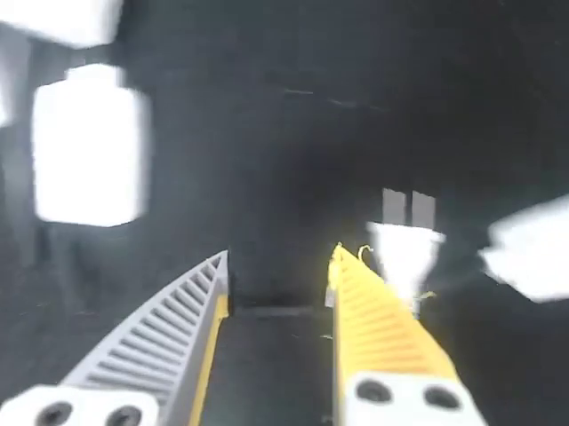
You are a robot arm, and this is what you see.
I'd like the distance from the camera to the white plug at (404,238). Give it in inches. 6.9 in
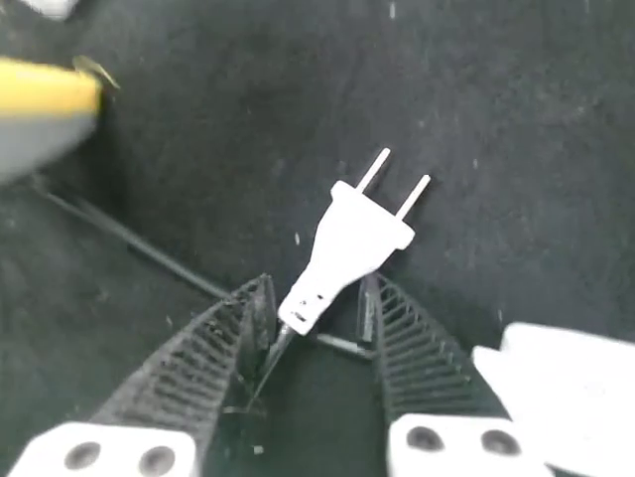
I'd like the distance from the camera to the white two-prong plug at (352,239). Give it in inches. 4.6 in
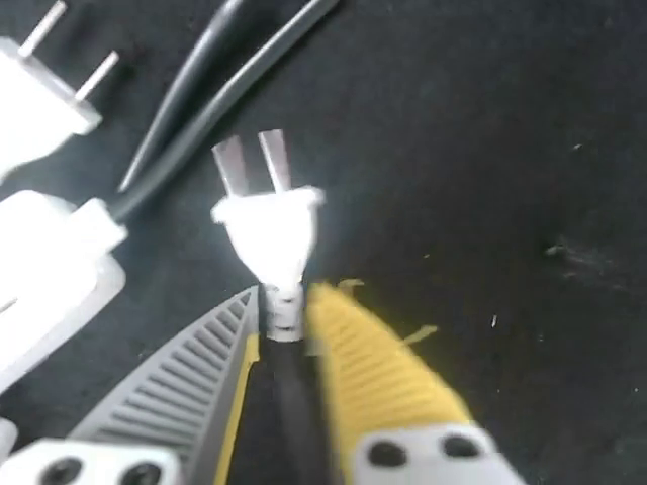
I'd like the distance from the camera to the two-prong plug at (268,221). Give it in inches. 4.6 in
